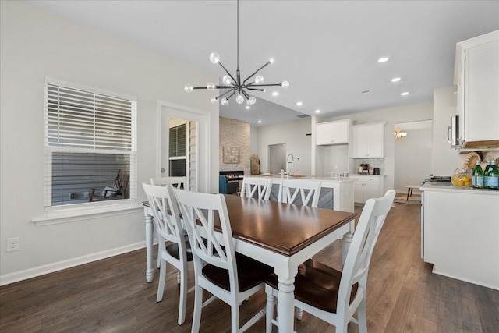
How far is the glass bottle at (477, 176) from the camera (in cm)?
207.8
